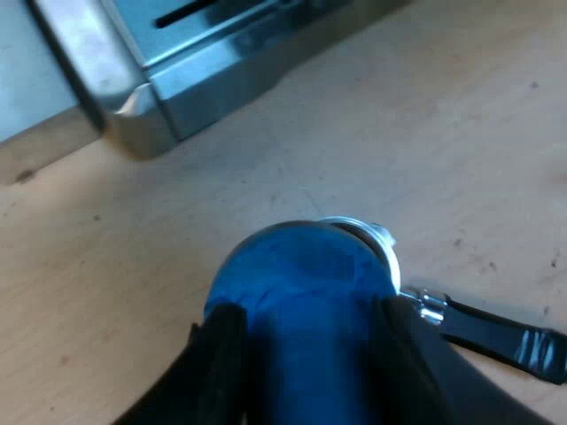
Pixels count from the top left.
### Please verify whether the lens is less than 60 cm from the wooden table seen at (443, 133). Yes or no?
Yes.

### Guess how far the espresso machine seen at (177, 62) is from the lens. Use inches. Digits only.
9.1

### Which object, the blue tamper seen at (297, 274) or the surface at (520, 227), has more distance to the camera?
surface at (520, 227)

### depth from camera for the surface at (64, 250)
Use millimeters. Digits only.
268

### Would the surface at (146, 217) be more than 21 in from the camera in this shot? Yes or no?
No.

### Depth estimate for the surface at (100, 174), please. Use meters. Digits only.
0.275

